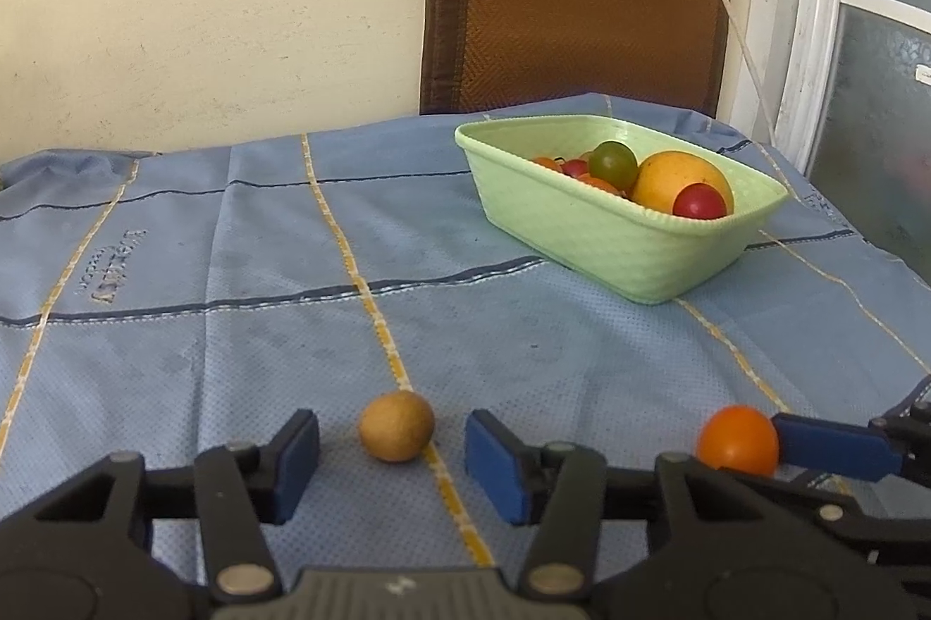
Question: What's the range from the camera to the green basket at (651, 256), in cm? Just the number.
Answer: 21.6

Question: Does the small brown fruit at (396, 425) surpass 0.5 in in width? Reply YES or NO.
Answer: YES

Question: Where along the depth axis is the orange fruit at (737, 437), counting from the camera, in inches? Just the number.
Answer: 5.5

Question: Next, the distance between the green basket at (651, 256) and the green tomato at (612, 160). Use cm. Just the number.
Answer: 6.8

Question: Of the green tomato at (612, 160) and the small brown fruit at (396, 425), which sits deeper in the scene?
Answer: green tomato

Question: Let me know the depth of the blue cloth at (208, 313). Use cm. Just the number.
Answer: 22.2

